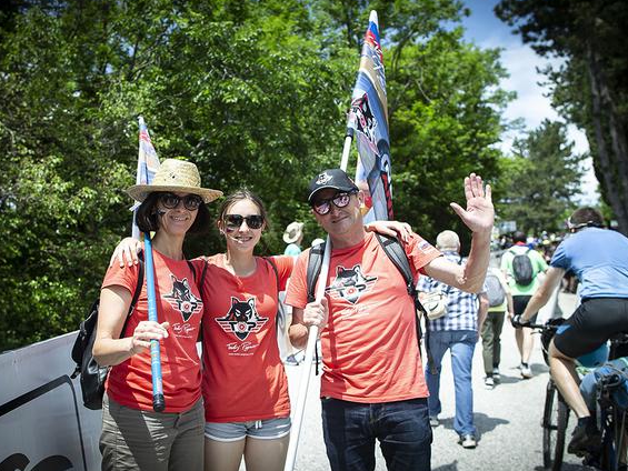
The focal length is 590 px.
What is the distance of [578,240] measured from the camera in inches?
163

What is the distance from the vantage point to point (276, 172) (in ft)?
47.0

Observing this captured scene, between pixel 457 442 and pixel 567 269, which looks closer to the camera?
pixel 567 269

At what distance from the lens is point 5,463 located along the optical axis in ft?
8.82

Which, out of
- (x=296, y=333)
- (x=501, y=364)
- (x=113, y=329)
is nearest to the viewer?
(x=113, y=329)

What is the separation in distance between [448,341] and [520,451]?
1141mm

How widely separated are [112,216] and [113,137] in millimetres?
1618

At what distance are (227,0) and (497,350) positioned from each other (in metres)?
12.0

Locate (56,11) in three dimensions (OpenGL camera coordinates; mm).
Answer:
(-5790, 5028, -13077)

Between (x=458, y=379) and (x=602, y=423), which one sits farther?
(x=458, y=379)

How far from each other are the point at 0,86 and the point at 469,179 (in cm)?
795

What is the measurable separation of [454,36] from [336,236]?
25212 mm

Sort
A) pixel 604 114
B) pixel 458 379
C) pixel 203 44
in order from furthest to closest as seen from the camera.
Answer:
pixel 604 114 > pixel 203 44 > pixel 458 379

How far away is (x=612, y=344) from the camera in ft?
12.9

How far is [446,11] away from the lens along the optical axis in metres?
22.6

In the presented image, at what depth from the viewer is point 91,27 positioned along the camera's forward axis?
40.9 ft

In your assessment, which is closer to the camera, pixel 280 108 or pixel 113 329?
pixel 113 329

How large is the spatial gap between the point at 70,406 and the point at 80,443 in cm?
26

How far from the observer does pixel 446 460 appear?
4.92 metres

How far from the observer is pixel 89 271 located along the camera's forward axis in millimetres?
9670

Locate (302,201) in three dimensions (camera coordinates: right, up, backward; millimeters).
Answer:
(-351, 1061, -18386)

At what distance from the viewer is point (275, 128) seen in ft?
42.8

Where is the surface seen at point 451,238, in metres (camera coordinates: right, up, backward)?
(1.42, -0.03, -6.11)
